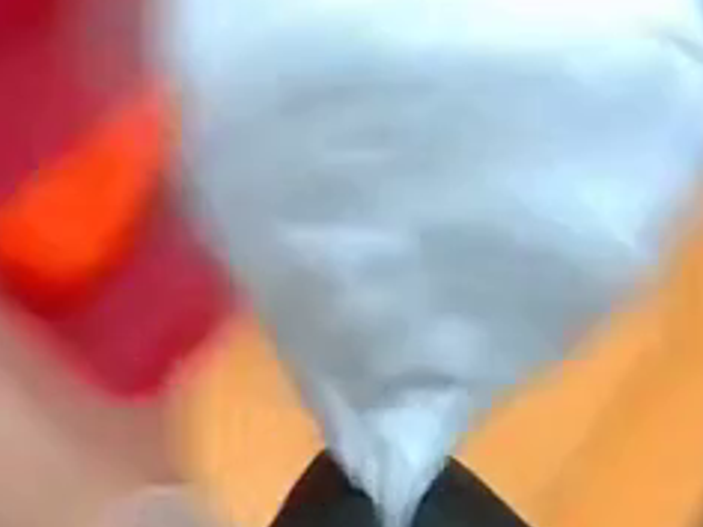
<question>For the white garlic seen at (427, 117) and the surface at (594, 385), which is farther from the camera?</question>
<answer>That's the surface at (594, 385).</answer>
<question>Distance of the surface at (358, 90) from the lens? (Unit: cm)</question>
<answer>8.3 centimeters.</answer>
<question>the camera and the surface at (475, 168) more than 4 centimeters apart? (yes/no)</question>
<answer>yes</answer>
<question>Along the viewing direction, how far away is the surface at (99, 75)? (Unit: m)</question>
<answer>0.333 meters, roughly.</answer>
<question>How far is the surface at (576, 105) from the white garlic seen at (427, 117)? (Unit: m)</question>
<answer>About 0.012 meters apart.</answer>
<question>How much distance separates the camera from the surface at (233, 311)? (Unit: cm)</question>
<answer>Its depth is about 27.7 centimeters.</answer>
